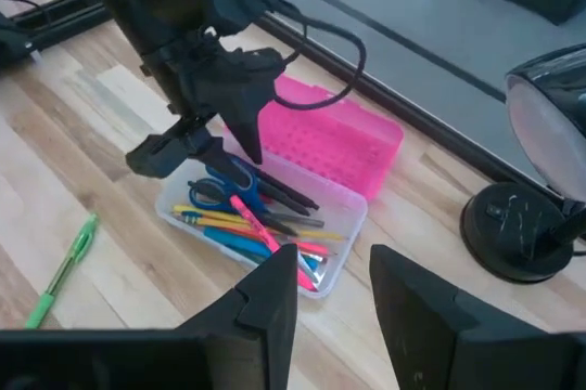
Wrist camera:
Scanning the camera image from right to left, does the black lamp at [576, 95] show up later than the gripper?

no

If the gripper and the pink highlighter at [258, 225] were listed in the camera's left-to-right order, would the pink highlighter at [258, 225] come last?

no

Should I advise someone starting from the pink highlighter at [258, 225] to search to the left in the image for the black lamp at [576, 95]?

no

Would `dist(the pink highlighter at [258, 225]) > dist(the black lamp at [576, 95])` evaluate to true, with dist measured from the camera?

yes

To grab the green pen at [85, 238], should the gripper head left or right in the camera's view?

left

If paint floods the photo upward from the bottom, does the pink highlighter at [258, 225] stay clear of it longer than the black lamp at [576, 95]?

no

